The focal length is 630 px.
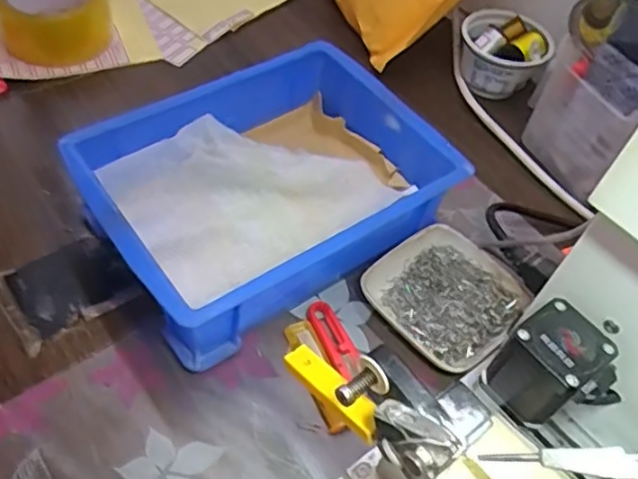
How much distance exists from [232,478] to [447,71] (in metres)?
0.44

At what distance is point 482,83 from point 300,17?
21.9 centimetres

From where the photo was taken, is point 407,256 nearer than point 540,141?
Yes

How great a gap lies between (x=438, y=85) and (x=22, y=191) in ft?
1.30

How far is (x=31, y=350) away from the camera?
1.335 ft

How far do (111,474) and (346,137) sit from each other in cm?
31.9

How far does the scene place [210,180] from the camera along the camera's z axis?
487mm

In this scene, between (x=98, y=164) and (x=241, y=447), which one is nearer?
(x=241, y=447)

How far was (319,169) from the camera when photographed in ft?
1.66

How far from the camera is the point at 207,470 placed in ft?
1.24

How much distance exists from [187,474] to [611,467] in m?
0.24

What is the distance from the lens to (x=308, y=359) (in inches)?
13.12

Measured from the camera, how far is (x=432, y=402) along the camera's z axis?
0.28 m

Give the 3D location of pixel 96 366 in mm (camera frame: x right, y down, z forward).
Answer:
(-148, 84, 408)

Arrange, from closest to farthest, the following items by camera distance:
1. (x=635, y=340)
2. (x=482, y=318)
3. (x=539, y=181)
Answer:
(x=635, y=340), (x=482, y=318), (x=539, y=181)

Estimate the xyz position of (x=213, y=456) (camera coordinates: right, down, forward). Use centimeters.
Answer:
(-6.5, 13.4, 38.2)

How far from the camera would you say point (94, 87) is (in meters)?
0.60

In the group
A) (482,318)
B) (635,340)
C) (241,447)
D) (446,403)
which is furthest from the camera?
(482,318)

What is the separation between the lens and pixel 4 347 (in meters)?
0.41

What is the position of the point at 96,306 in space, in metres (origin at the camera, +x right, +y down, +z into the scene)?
(-0.155, 0.047, 0.429)

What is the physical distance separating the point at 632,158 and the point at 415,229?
0.23m

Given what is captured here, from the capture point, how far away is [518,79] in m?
0.60

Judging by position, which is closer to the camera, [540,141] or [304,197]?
[304,197]
